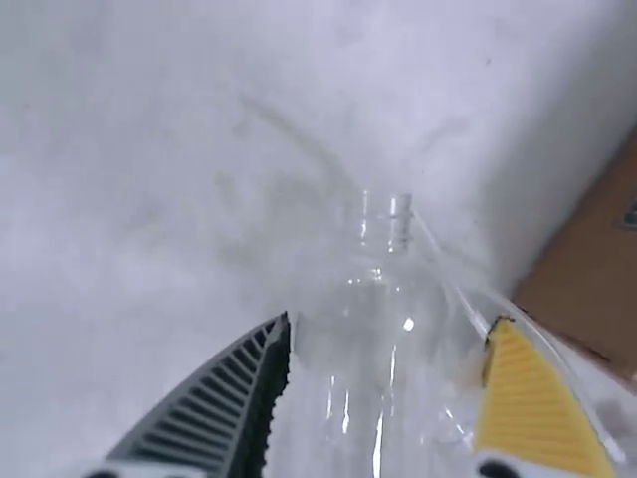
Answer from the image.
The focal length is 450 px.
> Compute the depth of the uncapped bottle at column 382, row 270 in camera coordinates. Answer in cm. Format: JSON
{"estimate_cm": 15}
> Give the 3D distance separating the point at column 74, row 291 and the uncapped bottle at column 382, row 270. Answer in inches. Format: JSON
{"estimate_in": 4}
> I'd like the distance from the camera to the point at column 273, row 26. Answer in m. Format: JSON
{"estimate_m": 0.13}
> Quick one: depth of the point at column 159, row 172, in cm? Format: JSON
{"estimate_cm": 13}
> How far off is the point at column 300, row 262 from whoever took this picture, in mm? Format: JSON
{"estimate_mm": 145}
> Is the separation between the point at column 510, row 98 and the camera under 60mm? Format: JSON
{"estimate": false}
